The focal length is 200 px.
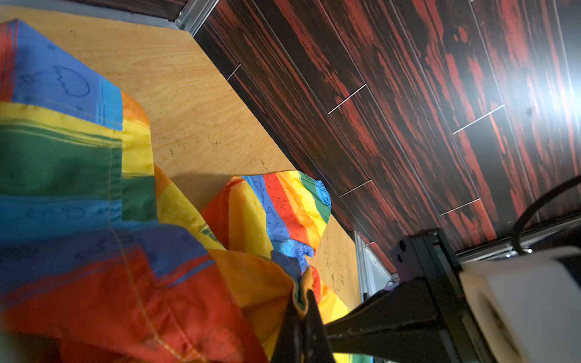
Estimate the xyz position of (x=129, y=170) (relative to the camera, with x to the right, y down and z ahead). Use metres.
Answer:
(-0.148, -0.010, 0.180)

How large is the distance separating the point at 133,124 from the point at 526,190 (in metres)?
0.89

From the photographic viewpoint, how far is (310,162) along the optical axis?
614 millimetres

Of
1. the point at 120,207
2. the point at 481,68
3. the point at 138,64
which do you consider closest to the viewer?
the point at 120,207

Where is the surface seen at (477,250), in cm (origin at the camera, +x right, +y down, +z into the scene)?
(60.7, 20.9, 67.5)

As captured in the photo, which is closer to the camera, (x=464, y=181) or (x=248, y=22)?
(x=248, y=22)

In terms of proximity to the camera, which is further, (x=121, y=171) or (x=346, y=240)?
(x=346, y=240)

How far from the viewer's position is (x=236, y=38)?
0.48 m

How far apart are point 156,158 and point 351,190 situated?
0.53 metres

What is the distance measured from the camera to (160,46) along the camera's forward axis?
0.36 meters

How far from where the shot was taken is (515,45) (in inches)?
16.43

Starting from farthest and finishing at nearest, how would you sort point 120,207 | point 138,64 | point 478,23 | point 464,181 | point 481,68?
1. point 464,181
2. point 481,68
3. point 478,23
4. point 138,64
5. point 120,207

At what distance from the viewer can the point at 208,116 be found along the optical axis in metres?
0.38

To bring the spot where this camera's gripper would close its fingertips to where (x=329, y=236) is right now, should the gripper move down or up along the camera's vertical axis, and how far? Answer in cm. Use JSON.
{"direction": "down", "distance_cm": 8.6}

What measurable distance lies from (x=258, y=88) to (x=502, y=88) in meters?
0.57

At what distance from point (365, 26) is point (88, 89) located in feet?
1.59

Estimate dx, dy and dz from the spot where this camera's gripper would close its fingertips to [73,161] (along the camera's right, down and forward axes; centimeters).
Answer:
(-16.3, -6.5, 5.3)

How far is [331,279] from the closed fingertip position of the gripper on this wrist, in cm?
40.4

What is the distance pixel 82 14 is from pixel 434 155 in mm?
736

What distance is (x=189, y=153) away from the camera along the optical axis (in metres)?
0.30

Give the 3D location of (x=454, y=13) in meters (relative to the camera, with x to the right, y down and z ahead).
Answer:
(0.319, -0.318, 0.406)

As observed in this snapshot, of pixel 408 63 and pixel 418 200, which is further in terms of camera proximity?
pixel 418 200

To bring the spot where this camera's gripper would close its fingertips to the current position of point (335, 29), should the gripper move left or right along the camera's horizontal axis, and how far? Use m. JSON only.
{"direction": "right", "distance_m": 0.087}

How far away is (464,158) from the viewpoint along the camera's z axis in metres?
0.55

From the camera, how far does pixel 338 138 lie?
566 millimetres

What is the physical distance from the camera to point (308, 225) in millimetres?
426

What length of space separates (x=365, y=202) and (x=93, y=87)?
2.107ft
